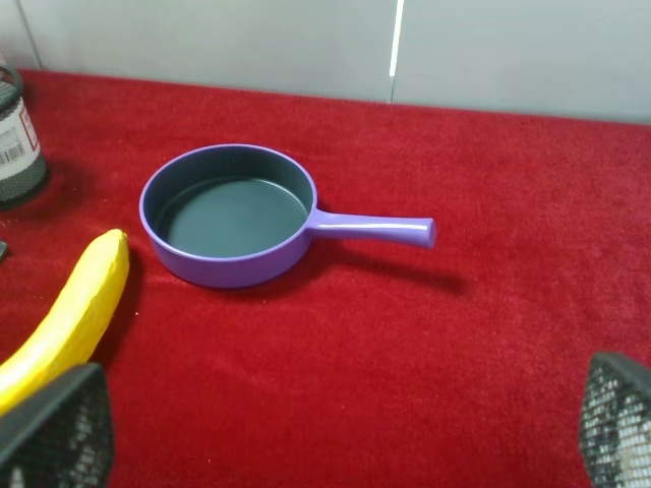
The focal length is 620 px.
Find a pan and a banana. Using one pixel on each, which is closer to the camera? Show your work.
Pan: at (231, 216), depth ≈ 54.8 cm
Banana: at (64, 340), depth ≈ 41.4 cm
Comparison: 41.4 < 54.8
Answer: banana
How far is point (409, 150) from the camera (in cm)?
62.9
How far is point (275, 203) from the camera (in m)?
0.56
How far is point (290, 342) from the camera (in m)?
0.46
